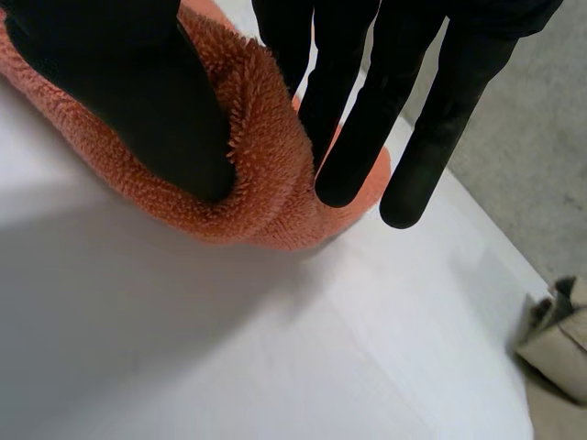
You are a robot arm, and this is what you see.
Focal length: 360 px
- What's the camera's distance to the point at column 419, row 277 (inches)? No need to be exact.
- I'd estimate 11 in.
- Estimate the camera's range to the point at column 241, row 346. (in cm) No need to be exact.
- Estimated at 14 cm.
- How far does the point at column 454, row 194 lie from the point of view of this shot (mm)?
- It's about 544 mm away.
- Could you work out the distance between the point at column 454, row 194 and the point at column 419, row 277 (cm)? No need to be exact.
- ~32 cm
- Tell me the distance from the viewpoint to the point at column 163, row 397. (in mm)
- Depth: 113 mm.
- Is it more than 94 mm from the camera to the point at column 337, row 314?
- Yes
